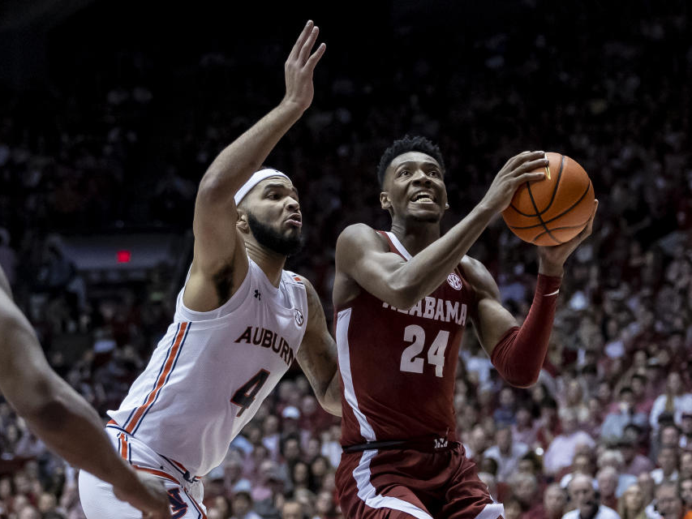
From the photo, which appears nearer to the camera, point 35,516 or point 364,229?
point 364,229

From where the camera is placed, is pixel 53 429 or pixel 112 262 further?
pixel 112 262

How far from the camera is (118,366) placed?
12.4m

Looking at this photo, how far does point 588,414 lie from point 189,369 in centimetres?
537

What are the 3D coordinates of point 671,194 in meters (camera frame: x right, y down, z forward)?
(3.92, -0.79, 11.32)

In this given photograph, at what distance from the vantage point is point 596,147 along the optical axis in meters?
12.6

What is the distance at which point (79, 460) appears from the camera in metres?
2.29

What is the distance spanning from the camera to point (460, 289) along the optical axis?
12.9 ft

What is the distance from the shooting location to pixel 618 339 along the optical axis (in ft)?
30.4

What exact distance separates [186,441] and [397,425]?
0.81m

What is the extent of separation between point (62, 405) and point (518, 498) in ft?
18.0

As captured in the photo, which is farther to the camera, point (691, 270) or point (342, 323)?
point (691, 270)

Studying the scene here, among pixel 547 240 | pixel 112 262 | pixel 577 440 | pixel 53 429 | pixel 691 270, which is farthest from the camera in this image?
pixel 112 262

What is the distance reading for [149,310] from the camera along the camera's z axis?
13.7 meters

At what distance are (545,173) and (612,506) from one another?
164 inches

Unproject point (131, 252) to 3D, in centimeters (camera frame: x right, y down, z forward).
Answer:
(-356, -11, 1555)

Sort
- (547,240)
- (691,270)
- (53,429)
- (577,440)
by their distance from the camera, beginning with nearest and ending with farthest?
(53,429), (547,240), (577,440), (691,270)

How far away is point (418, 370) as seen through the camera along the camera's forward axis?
12.1 feet

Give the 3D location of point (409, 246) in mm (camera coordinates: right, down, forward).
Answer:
(263, -56, 3896)

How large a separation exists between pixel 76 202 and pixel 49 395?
47.1 ft

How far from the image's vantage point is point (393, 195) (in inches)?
156

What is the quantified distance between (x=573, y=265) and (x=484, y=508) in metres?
7.87

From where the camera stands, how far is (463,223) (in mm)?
3352
